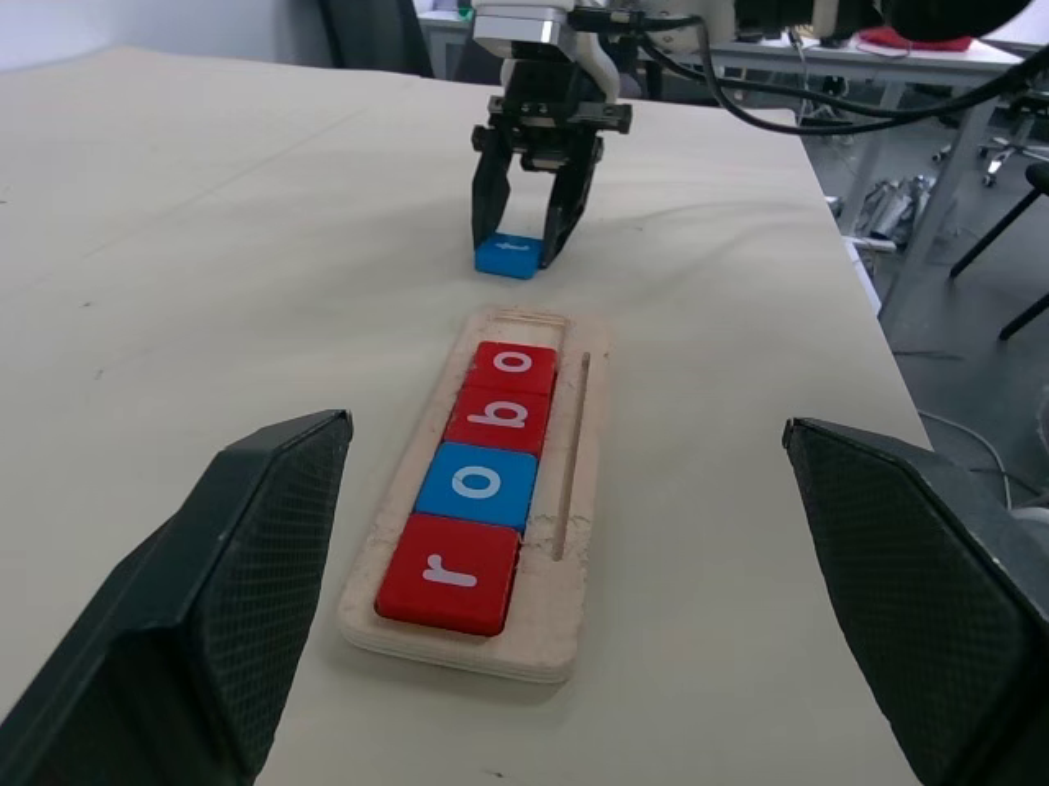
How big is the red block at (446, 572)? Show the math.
Actual size ≈ 3.3 cm
Edges: (391, 562), (510, 584)
Apparent size = √((510 - 391)² + (584 - 562)²) = 121 px
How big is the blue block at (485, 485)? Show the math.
Actual size ≈ 3.3 cm
Edges: (428, 474), (529, 494)
Apparent size = √((529 - 428)² + (494 - 474)²) = 103 px
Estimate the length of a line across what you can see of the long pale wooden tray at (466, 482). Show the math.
Actual size ≈ 6.4 cm
Edges: (397, 470), (592, 506)
Apparent size = √((592 - 397)² + (506 - 470)²) = 198 px
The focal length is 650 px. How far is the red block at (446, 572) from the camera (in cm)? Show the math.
Depth = focal length · actual size / apparent size = 650 · 3.3 / 121 = 17.7 cm
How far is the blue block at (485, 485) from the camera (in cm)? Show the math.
Depth = focal length · actual size / apparent size = 650 · 3.3 / 103 = 20.8 cm
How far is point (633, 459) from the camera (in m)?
0.232
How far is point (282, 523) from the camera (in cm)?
7.5
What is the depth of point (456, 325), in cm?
30.2
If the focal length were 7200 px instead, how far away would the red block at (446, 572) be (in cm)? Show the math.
Depth = focal length · actual size / apparent size = 7200 · 3.3 / 121 = 196.4 cm
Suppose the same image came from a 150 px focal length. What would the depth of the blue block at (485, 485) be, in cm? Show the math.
Depth = focal length · actual size / apparent size = 150 · 3.3 / 103 = 4.8 cm
